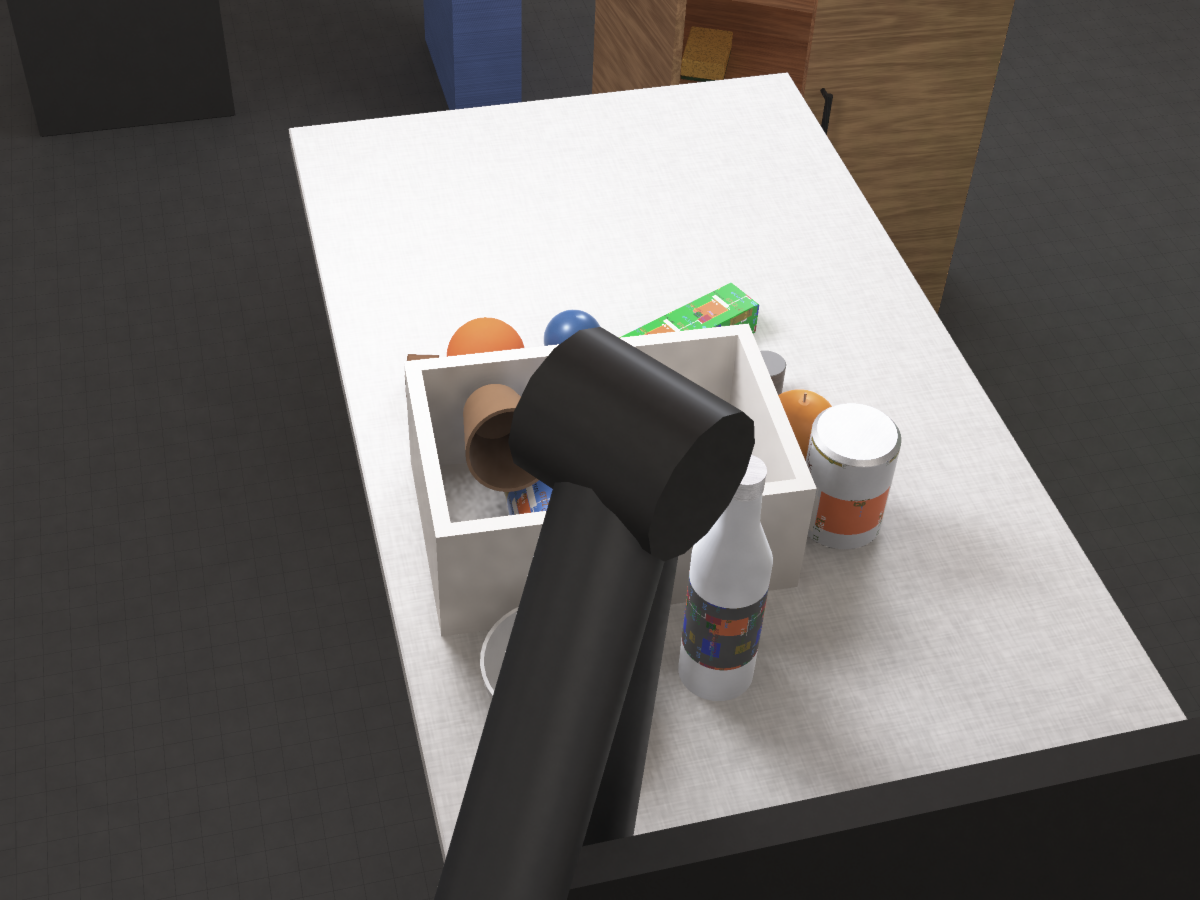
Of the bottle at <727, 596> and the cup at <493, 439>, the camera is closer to the bottle.
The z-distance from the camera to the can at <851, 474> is 1.30 meters.
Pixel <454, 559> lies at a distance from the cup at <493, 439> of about 0.16 meters.
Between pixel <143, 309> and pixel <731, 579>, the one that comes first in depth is pixel <731, 579>.
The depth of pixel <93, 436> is 2.70 meters.
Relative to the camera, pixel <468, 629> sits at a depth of 1.29 meters.
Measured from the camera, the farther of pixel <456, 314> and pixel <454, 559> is pixel <456, 314>.
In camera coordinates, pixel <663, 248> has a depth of 1.66 meters.
